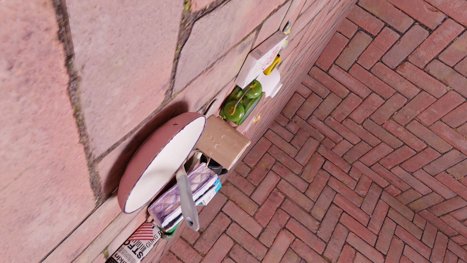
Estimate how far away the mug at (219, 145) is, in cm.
77.8
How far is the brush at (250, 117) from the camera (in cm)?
91.8
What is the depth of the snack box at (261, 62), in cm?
74.6
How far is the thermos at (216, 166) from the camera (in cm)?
109.8
